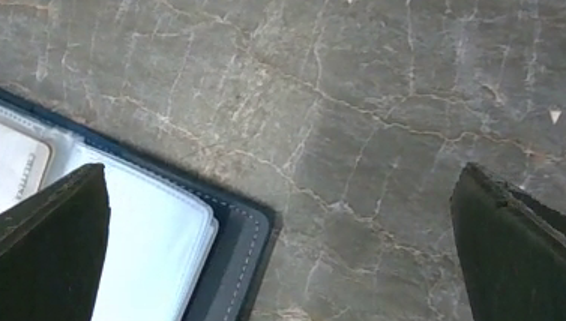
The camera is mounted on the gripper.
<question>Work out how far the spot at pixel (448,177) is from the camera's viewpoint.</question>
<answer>Somewhere near 20.0 cm.</answer>
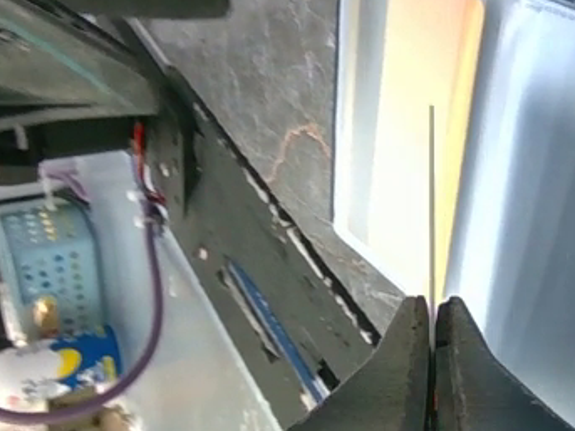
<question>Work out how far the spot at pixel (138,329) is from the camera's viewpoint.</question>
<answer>Somewhere near 71.5 cm.</answer>
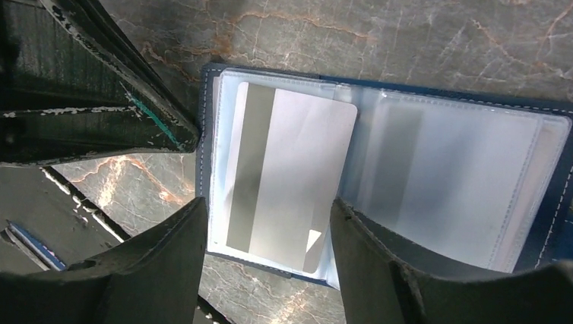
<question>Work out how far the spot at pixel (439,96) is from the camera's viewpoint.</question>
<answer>Somewhere near 13.6 cm.</answer>
